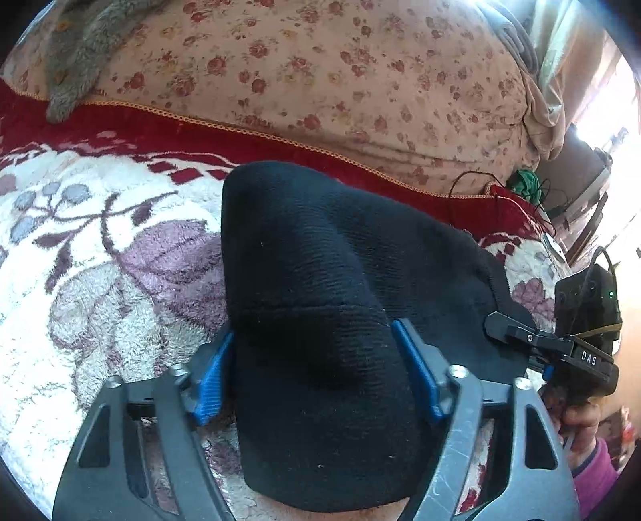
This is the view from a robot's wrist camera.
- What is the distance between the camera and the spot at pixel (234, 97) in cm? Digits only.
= 25.8
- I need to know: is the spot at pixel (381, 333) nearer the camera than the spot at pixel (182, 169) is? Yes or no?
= Yes.
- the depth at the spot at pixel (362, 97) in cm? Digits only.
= 31.5
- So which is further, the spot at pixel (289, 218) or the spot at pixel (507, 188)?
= spot at pixel (507, 188)
